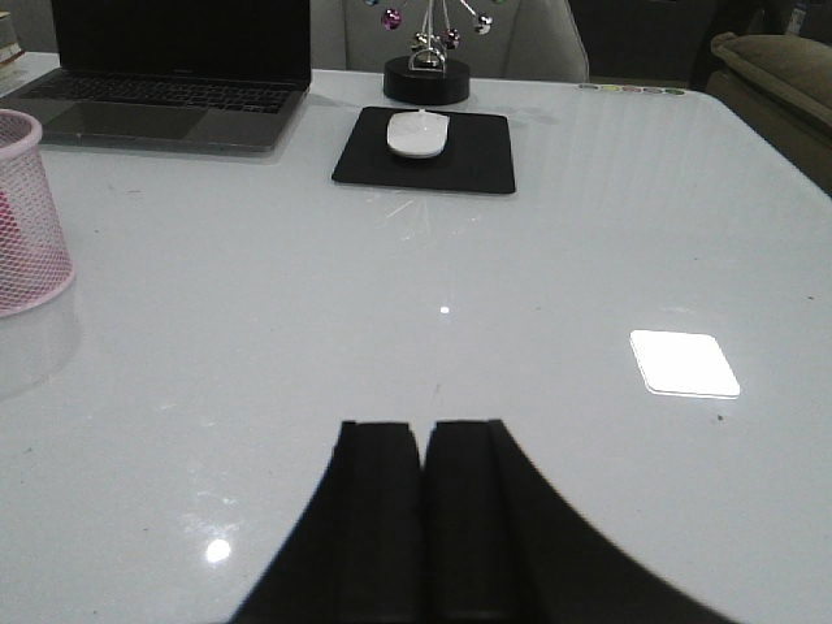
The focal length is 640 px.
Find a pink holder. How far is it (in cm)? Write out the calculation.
Pixel: (35, 265)
Edges: (37, 121), (37, 304)
Span in the image = 304 - 121 = 183 px
Physical span ~ 10.9 cm
Depth = focal length * physical span / span in the image = 640 * 10.9 / 183 = 38.1 cm
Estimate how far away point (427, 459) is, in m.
0.103
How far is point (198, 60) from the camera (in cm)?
76.5
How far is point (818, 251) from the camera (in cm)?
50.0
